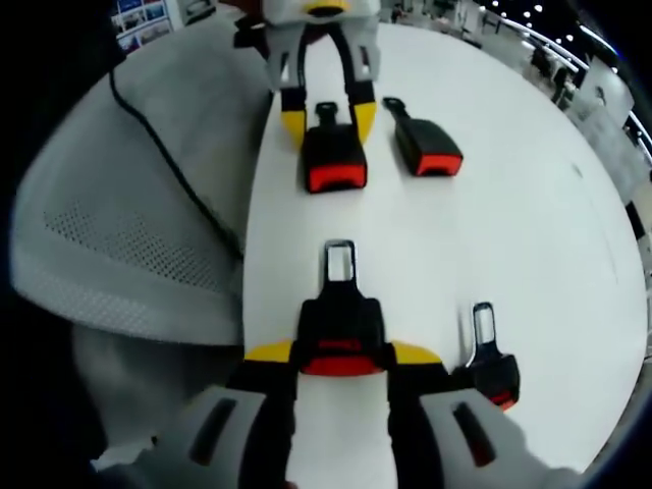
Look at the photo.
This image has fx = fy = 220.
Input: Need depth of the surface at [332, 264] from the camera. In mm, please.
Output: 151 millimeters, roughly.
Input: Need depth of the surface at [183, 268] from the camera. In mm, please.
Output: 124 millimeters, roughly.
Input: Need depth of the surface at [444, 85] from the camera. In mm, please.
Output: 277 millimeters, roughly.
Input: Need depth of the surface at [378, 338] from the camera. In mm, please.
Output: 109 millimeters, roughly.
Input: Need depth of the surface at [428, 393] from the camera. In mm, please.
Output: 57 millimeters, roughly.
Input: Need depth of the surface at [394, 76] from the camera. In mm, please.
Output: 281 millimeters, roughly.
